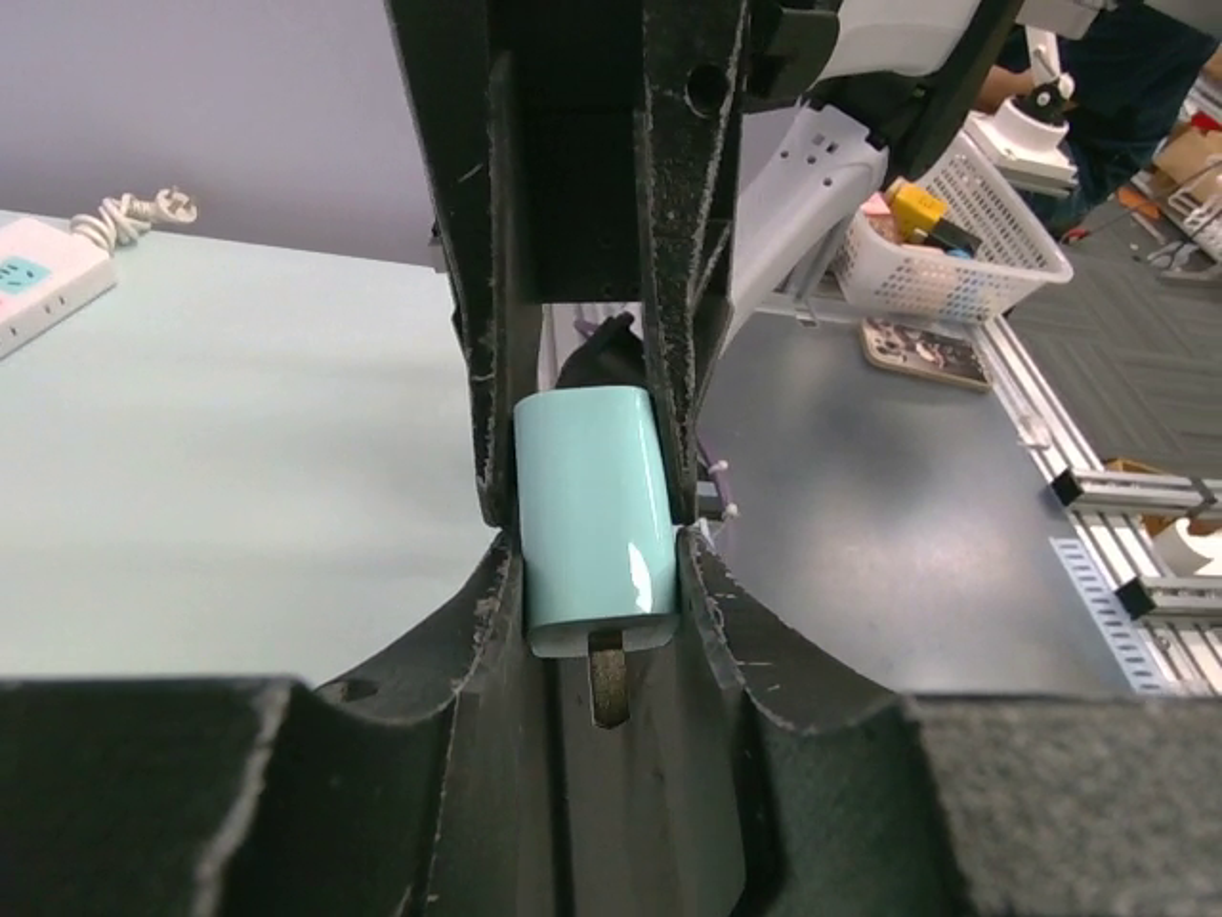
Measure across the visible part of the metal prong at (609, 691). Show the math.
Physical span: about 1.7 cm
Endpoints: (605, 630), (612, 728)
Span in the image = sqrt((612 - 605)^2 + (728 - 630)^2) = 98 px
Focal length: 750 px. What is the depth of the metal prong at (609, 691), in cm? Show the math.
Distance = focal length * physical span / span in the image = 750 * 1.7 / 98 = 13.0 cm
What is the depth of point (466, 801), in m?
0.079
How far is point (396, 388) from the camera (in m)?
0.606
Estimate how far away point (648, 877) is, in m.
0.414
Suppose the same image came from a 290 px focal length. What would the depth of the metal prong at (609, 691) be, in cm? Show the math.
Distance = focal length * physical span / span in the image = 290 * 1.7 / 98 = 5.0 cm
